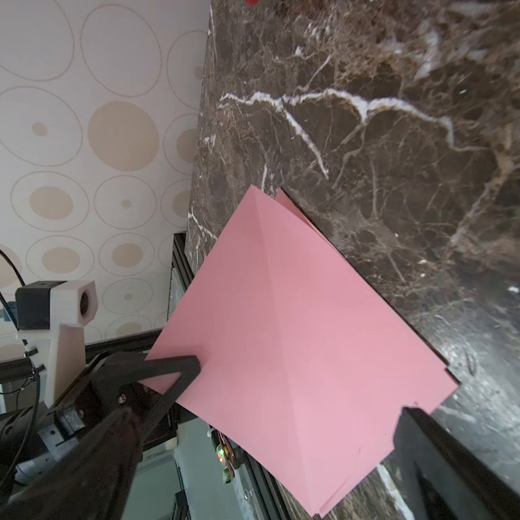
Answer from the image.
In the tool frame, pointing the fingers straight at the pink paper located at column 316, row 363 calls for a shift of 3.7 centimetres right and 7.8 centimetres down.
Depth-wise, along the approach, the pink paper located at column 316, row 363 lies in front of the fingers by 10.4 centimetres.
